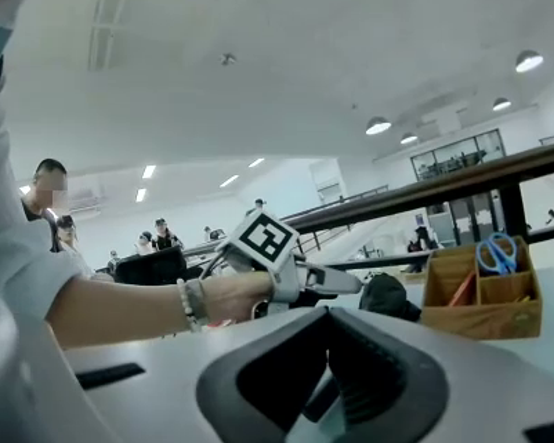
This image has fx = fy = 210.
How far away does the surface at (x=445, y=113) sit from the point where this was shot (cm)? 410.7 cm
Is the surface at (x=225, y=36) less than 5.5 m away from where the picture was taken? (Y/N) Y
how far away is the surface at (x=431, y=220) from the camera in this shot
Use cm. 646.8 cm
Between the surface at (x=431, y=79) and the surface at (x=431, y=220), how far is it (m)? 5.170 m
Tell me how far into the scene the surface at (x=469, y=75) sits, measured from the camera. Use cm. 299.5 cm
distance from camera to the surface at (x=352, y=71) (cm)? 325.7 cm
